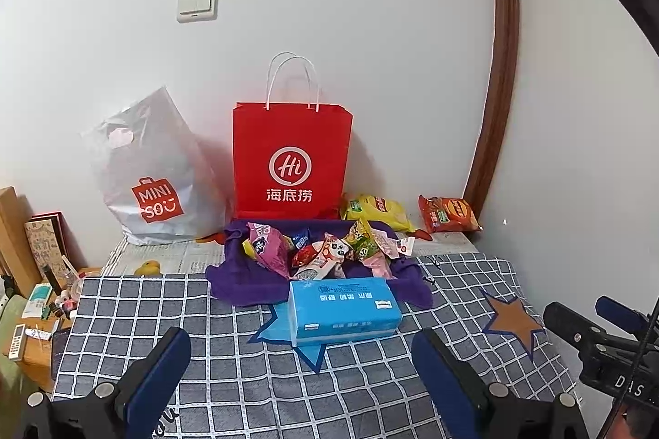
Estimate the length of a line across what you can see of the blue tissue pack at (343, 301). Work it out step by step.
Real size ≈ 9.2 cm
Endpoints: (342, 279), (347, 340)
Size in pixels = √((347 − 342)² + (340 − 279)²) = 61 px
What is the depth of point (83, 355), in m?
0.313
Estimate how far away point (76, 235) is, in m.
0.665
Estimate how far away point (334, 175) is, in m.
0.560
